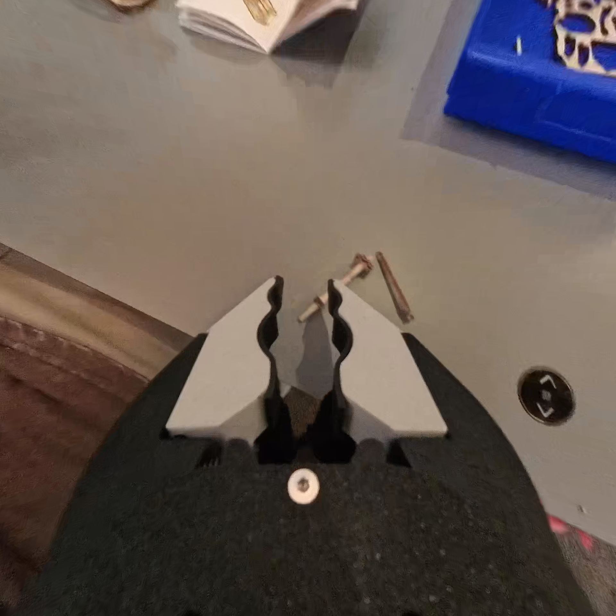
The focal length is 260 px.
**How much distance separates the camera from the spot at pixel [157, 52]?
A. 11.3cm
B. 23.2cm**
B

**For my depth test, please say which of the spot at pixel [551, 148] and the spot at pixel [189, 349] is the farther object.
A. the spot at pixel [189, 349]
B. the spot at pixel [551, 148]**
B

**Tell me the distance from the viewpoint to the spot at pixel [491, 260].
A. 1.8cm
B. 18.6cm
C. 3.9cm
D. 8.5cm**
B

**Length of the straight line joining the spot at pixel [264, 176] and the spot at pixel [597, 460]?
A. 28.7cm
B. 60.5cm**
A

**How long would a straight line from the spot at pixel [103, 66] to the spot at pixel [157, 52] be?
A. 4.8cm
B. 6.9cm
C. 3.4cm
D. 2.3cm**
A

